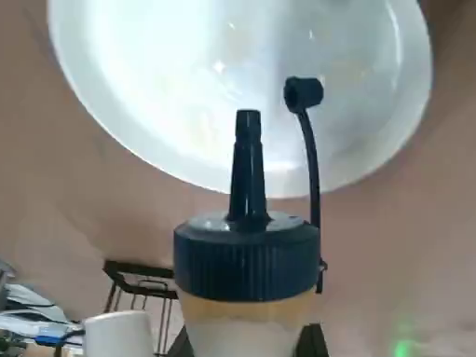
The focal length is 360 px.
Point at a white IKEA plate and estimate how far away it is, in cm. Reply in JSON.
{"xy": [163, 70], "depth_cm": 19.4}
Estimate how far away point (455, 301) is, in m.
0.509
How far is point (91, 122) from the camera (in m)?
0.252
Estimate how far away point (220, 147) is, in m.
0.248
